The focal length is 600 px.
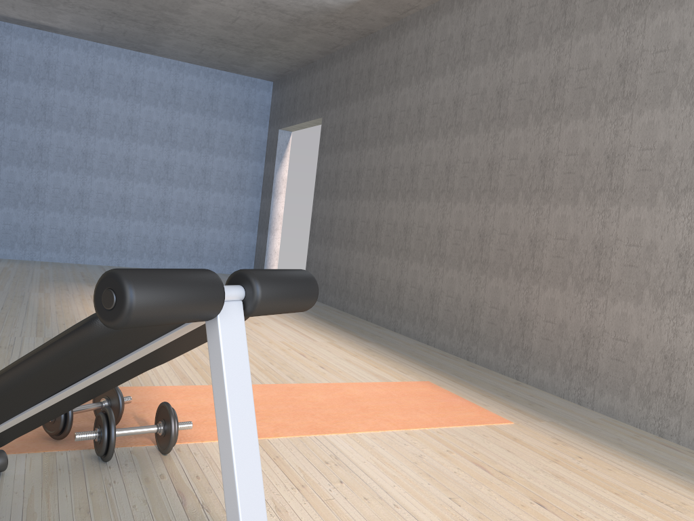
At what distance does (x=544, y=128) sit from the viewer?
376cm

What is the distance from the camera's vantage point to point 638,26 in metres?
3.21

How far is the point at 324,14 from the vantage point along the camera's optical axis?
555 centimetres

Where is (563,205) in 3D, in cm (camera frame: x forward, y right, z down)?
(358, 129, -33)

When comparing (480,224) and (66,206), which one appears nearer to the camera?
(480,224)

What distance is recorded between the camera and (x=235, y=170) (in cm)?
840

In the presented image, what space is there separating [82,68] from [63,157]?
44.1 inches

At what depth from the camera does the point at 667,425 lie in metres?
2.89

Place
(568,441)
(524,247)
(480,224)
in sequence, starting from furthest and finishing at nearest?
(480,224) → (524,247) → (568,441)

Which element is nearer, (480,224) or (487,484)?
(487,484)

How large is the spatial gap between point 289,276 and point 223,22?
5701mm

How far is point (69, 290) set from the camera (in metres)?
5.37

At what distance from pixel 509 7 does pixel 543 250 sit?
1749 mm

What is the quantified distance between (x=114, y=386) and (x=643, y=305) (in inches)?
104

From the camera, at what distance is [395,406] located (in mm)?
2920

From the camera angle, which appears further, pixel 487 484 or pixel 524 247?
pixel 524 247

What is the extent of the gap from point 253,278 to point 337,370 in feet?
8.53

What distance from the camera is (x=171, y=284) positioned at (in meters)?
0.84

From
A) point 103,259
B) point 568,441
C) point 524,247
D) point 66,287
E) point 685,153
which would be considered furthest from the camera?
point 103,259

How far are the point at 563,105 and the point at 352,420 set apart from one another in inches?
90.9

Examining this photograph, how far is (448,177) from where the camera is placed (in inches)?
182

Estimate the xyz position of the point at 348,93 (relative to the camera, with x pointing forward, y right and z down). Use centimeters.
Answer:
(632, 1, -176)

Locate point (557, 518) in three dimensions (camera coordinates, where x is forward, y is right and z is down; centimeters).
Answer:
(190, 67, 82)
